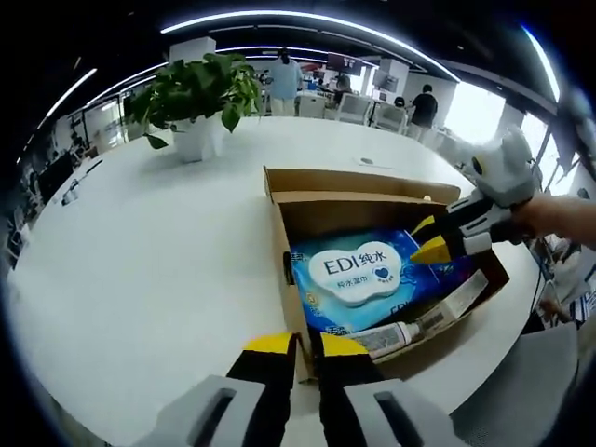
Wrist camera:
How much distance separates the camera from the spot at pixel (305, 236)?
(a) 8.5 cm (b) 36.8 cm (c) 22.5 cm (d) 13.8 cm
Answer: c
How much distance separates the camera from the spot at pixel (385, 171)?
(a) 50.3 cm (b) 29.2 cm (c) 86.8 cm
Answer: a
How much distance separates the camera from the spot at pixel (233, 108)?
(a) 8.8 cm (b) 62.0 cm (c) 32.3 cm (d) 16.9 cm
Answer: c
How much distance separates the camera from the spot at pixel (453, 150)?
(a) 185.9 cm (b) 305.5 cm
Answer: b
